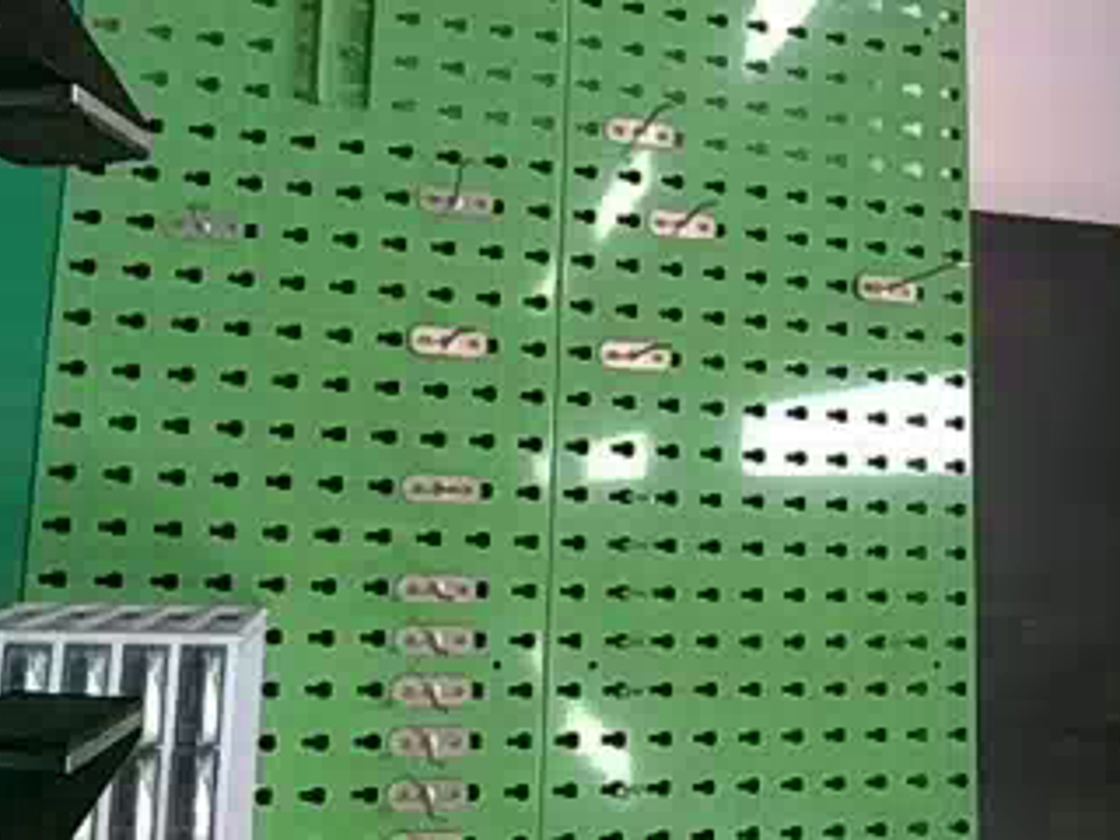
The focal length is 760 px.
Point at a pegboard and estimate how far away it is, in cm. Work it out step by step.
Position in the image: (505, 376)
Endpoints: (47, 419), (967, 419)
Size in pixels = 967 - 47 = 920 px
Actual size: about 99.1 cm
Distance from the camera = focal length * actual size / size in pixels = 760 * 99.1 / 920 = 81.9 cm
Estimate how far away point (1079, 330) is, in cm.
96.6
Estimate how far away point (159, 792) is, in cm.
55.9
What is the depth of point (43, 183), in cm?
68.7
